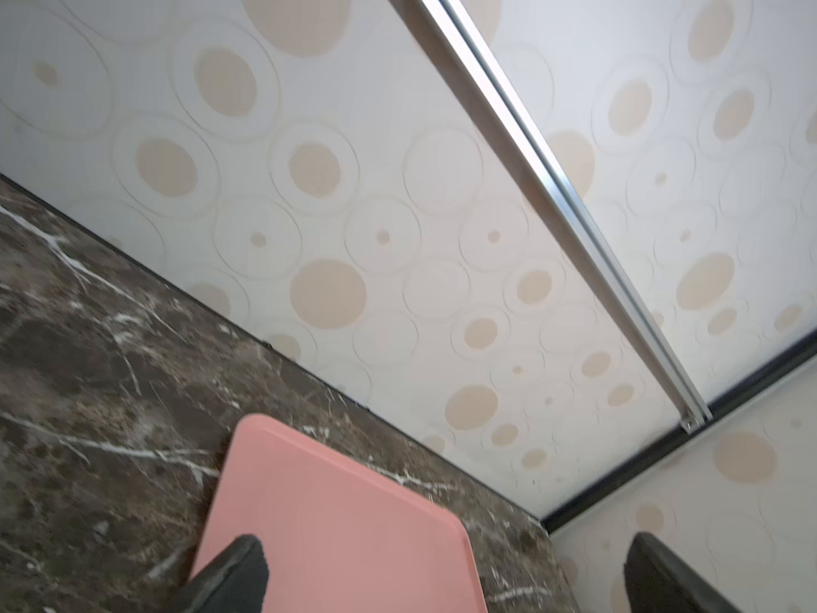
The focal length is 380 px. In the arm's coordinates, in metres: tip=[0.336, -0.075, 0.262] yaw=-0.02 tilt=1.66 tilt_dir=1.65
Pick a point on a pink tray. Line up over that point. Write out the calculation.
Pink tray: at (373, 607)
Spot straight below the gripper: below the picture
Offset right in the picture ≈ 0.163 m
Offset up in the picture ≈ 0.205 m
Picture right, in the arm's axes = (cos(yaw), sin(yaw)) = (cos(-0.02), sin(-0.02)) = (1.000, -0.020)
Picture up, in the arm's axes = (-sin(yaw), cos(yaw)) = (0.020, 1.000)
Move = offset right × picture right + offset up × picture up = 0.163 × (1.000, -0.020) + 0.205 × (0.020, 1.000) = (0.167, 0.202) m
Target = tip + move = (0.336, -0.075) + (0.167, 0.202) = (0.503, 0.127) m
Distance to move = √(0.167² + 0.202²) = 0.262 m
Lined up before the move (within 0.02 m)? 0.262 ≥ 0.02, so no
